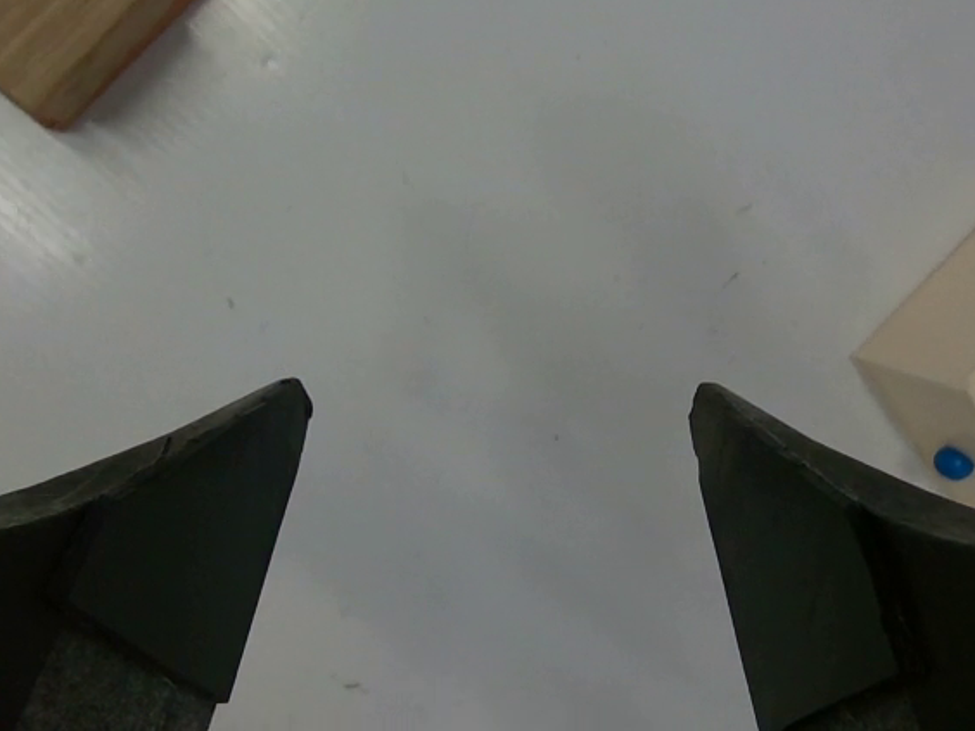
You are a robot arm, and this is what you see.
> If the photo were rotated 90 degrees clockwise, would the tan cube at pixel (962, 367) appear below or above the tan block at pixel (63, 23)?
Below
> If you cut the photo in half but wanted to keep the tan block at pixel (63, 23), which half would you throw away, left or right?
Right
> Switching sharp focus from the tan block at pixel (63, 23) to the tan cube at pixel (962, 367), should the focus distance move nearer or farther?
Farther
> If a robot cleared objects in order of distance from the camera, nearest first, would the tan block at pixel (63, 23) be cleared before the tan cube at pixel (962, 367)?
Yes
> Should someone push the tan cube at pixel (962, 367) rightward, as the camera sees it, to bring it within the gripper's reach?
No
> Suppose a haze effect is added that grows stronger toward the bottom of the picture; which of the tan block at pixel (63, 23) or the tan cube at pixel (962, 367) looks hazier?
The tan cube
